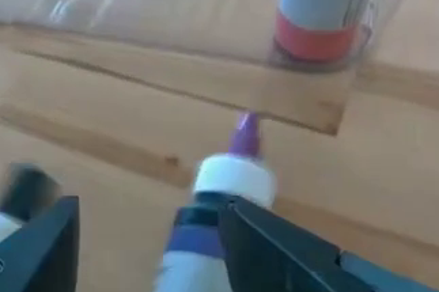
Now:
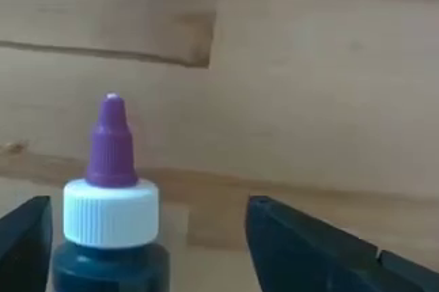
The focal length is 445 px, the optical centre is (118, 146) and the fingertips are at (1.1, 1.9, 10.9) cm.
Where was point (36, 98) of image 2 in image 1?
[197, 131]
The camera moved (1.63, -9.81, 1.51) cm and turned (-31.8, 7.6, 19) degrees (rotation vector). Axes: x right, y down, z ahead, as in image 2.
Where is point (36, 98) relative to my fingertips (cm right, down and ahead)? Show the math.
Match in image 1: (197, 131)
Lens distortion: small
Corrected for the turn = (197, 131) rotated by (31.8, -7.6, -19) degrees = (89, -166)
Shift in y = -166 - 98 = -264 px
Pixels from centre = -166 - 146 = -312 px
Depth = (focal length · move down - pixels from centre · move ahead) / shift = (445 · (-9.81) - (-312) · 1.51) / (-264) = (-4365.45 - (-471.12)) / (-264) = -3894.33 / (-264) = 14.8 cm
Right of the camera = (x - centre x) · depth / focal length = (36 - 118) · 14.8 / 445 = -2.7 cm
Down from the camera = (y - centre y) · depth / focal length = (98 - 146) · 14.8 / 445 = -1.6 cm
From the fingertips = (right, down, depth) - fingertips = (-2.7, -1.6, 14.8) - (1.1, 1.9, 10.9) = (-3.8, -3.5, 3.9) cm
Between the fingers? no
